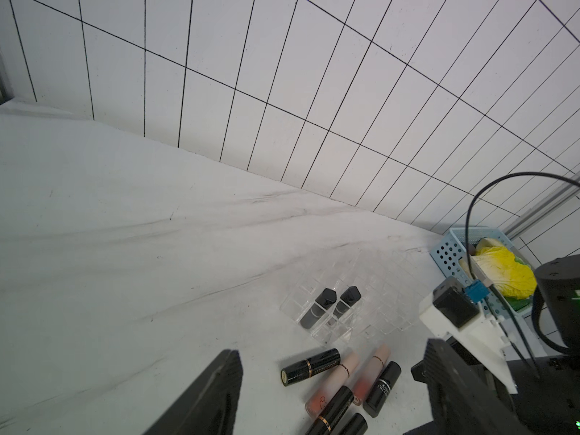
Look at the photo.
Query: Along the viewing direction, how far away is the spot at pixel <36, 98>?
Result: 45.4 cm
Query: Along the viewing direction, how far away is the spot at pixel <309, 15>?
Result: 37.3 cm
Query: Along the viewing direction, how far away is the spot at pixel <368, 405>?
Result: 29.4 cm
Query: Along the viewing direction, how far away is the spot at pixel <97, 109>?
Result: 46.6 cm
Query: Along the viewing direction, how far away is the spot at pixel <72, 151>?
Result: 39.7 cm
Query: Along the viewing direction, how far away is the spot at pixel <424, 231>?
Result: 63.5 cm
